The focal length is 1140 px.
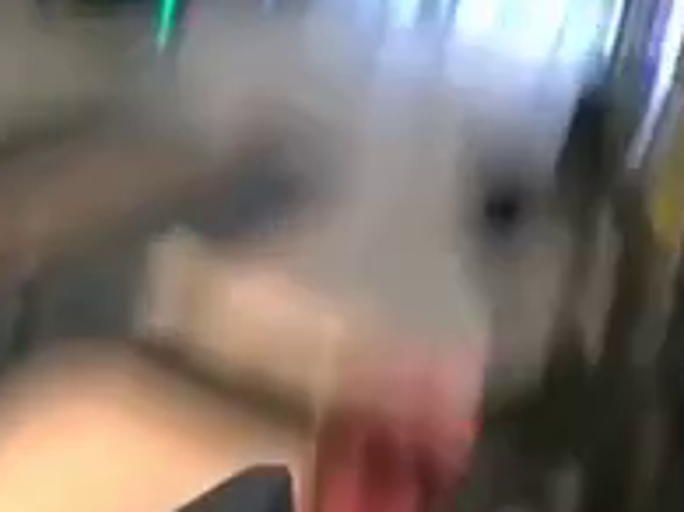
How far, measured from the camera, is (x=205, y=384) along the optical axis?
747 millimetres

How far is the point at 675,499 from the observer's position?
0.274m

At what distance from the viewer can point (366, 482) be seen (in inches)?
17.03

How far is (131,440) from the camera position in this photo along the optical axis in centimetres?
68.0

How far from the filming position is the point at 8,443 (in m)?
0.648

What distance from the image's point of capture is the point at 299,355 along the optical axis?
0.825 meters

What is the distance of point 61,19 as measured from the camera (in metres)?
4.417

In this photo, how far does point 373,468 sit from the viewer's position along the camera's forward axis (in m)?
0.440

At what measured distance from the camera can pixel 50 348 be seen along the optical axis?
73.0 cm
